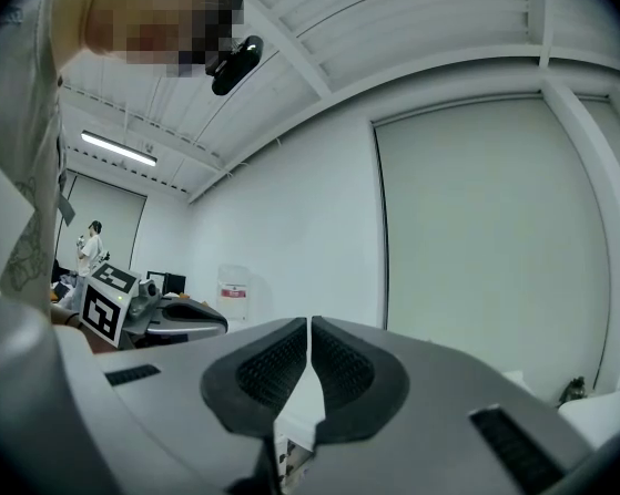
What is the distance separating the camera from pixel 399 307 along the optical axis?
2.868ft

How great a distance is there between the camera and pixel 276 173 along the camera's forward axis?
5.163 feet

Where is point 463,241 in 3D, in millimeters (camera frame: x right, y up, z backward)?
(834, 18, -731)

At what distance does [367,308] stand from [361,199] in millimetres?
636

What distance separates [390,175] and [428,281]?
2.414 ft

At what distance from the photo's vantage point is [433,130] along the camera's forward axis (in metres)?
0.884

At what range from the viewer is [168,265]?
9.578ft

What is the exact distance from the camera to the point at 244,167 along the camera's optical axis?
6.812ft

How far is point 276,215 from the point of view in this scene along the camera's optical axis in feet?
4.710

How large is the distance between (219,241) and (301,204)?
4.623 feet

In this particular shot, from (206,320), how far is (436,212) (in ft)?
3.721

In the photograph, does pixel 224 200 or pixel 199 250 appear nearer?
pixel 224 200

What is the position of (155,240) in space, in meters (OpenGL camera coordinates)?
(-3.259, 0.095, -2.791)

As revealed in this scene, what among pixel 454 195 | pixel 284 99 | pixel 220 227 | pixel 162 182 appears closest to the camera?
pixel 454 195

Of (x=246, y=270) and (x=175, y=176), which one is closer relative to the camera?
(x=246, y=270)

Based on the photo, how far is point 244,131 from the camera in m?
1.655

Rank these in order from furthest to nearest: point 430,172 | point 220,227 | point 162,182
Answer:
1. point 162,182
2. point 220,227
3. point 430,172

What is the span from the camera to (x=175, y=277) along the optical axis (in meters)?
2.668

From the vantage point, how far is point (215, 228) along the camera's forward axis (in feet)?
7.315

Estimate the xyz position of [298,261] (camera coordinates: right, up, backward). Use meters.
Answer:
(-0.079, -0.103, -1.187)

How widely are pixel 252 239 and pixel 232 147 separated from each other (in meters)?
1.426

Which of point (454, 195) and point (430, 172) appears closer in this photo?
point (454, 195)

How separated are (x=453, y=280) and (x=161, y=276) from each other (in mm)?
3868
